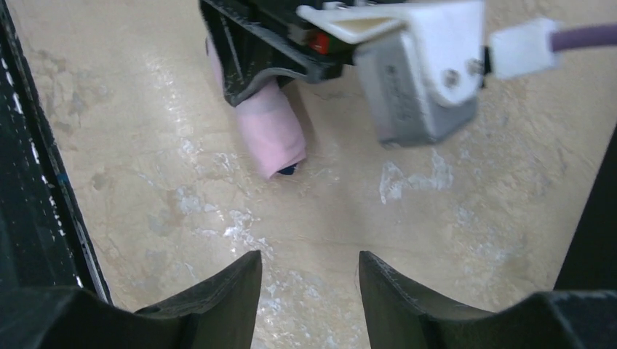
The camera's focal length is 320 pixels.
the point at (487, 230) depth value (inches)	10
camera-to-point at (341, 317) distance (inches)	10
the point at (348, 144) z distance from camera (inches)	10
